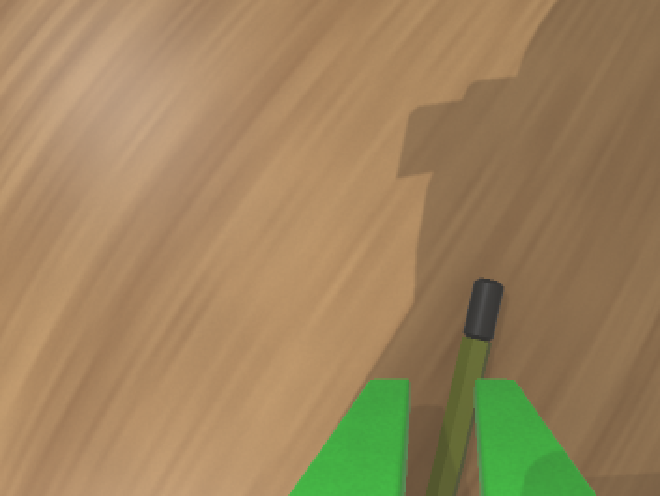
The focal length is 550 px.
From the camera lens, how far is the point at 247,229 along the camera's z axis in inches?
5.18

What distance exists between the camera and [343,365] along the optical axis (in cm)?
12.8

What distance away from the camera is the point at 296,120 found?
13.5cm

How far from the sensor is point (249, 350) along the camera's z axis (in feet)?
0.422

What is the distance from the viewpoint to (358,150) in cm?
13.4

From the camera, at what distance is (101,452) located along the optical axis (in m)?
0.126

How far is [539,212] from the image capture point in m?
0.132

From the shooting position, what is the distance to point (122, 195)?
5.21 inches

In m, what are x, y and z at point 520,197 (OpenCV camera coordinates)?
(0.048, -0.013, 0.133)

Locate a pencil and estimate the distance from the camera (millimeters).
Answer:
[447,465], 119 millimeters

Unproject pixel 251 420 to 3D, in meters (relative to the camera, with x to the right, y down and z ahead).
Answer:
(-0.020, 0.041, 0.127)

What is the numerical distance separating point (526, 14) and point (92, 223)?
130 millimetres
